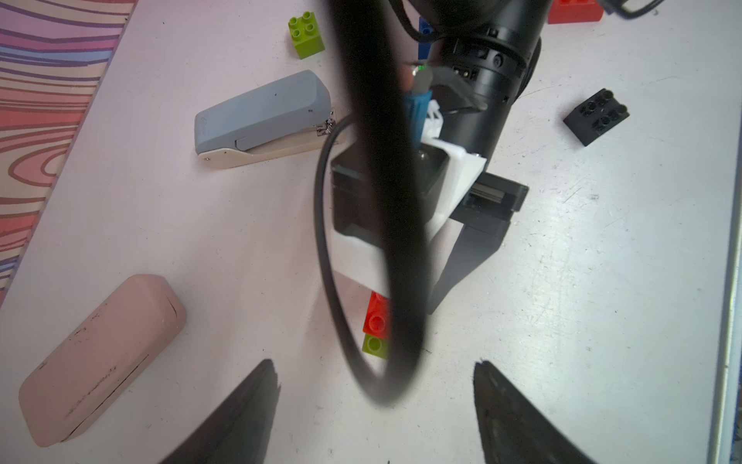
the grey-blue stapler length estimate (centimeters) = 13.8
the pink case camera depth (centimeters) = 24.1
